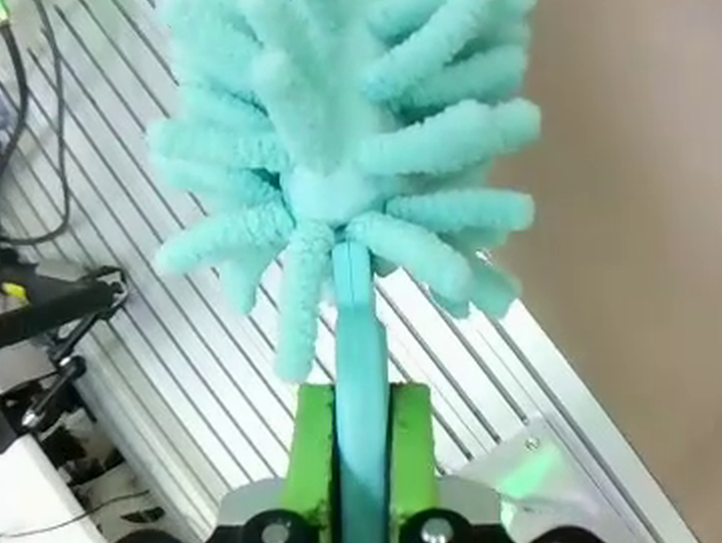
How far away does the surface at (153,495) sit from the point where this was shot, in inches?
29.1
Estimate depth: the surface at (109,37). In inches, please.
25.1
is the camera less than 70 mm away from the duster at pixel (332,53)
No
